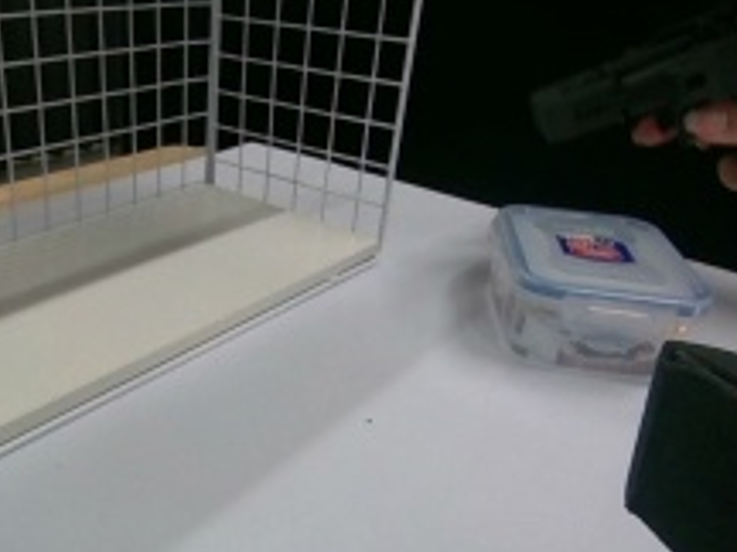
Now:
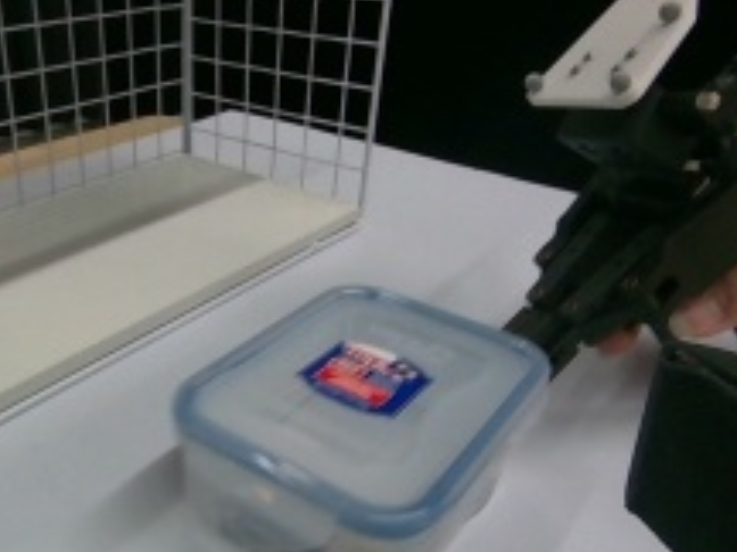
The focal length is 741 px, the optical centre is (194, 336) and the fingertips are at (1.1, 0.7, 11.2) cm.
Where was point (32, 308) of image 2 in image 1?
[58, 330]
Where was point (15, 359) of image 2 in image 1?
[42, 380]
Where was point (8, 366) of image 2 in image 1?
[35, 386]
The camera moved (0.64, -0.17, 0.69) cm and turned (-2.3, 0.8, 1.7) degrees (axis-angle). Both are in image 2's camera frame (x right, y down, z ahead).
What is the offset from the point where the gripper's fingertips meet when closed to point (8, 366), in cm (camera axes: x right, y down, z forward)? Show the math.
In image 1: (35, 386)
Lens distortion: small
Corrected for the turn = (35, 386) rotated by (2.3, -0.8, -1.7) degrees = (26, 361)
Shift in x = 26 - 8 = 18 px
Pixels from centre = 26 - 194 = -168 px
Depth = (focal length · move right - pixels from centre · move ahead) / shift = (741 · 0.64 - (-168) · 0.69) / 18 = (474.24 - (-115.92)) / 18 = 590.16 / 18 = 32.8 cm
Right of the camera = (x - centre x) · depth / focal length = (8 - 194) · 32.8 / 741 = -8.2 cm
Down from the camera = (y - centre y) · depth / focal length = (366 - 336) · 32.8 / 741 = 1.3 cm
Offset = (right, down, depth) - fingertips = (-8.2, 1.3, 32.8) - (1.1, 0.7, 11.2) = (-9.3, 0.6, 21.6) cm
Between the fingers? no
